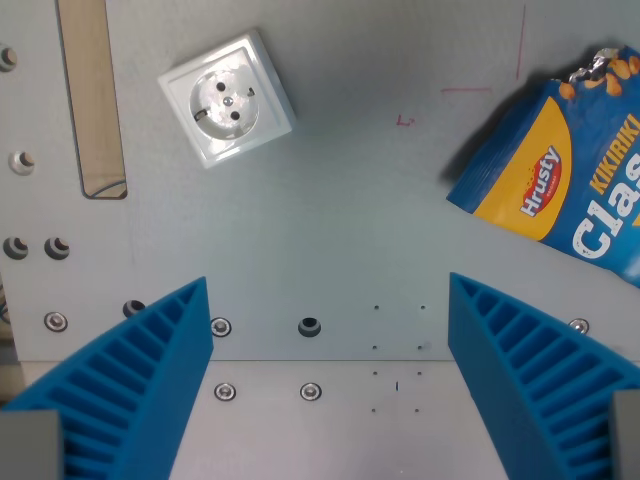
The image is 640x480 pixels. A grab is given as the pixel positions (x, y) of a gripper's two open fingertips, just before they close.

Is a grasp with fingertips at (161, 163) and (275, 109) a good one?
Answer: No

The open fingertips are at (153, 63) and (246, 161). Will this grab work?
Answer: Yes

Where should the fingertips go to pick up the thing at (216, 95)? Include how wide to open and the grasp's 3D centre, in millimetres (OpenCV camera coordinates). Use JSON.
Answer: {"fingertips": [[174, 122], [292, 67]], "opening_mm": 88, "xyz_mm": [-59, -105, 403]}

